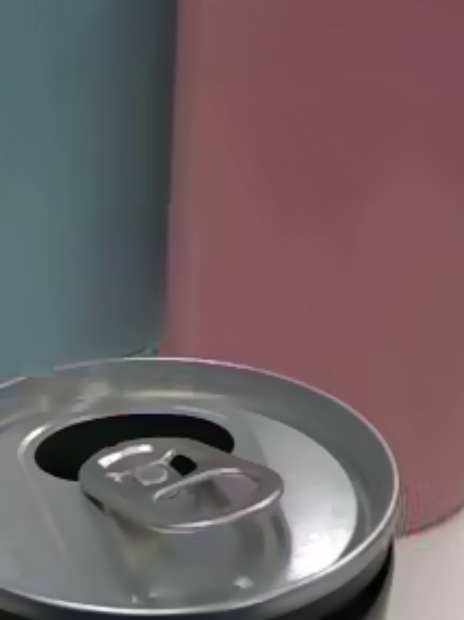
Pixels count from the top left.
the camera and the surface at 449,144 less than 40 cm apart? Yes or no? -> yes
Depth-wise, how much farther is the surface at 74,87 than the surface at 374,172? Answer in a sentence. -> The additional distance from the camera to the surface at 74,87, beyond the surface at 374,172, is 9 cm.
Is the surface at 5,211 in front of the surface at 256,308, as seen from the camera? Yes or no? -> no
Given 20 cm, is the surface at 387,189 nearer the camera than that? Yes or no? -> no
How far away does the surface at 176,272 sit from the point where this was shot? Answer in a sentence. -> The distance from the camera to the surface at 176,272 is 35 cm.
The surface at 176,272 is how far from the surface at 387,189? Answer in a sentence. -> distance from the surface at 387,189 to the surface at 176,272 is roughly 10 cm
